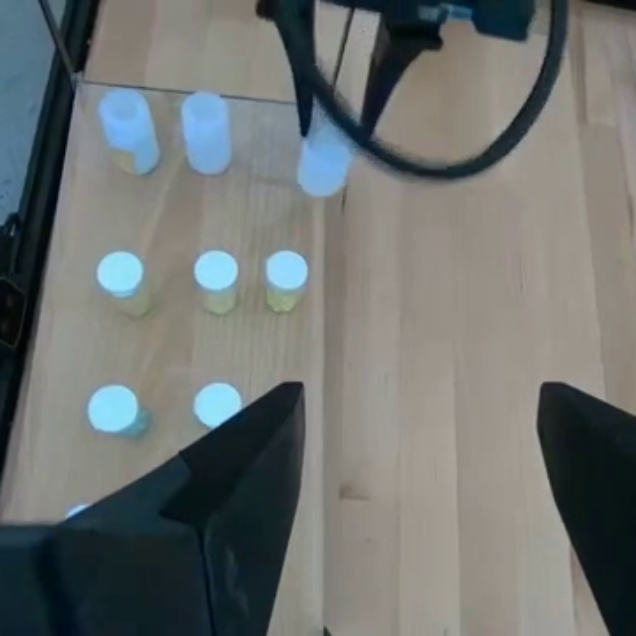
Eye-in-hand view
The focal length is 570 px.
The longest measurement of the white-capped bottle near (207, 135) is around six centimetres.
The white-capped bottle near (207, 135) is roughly three centimetres across.
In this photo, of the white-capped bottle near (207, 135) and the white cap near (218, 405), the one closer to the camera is the white cap.
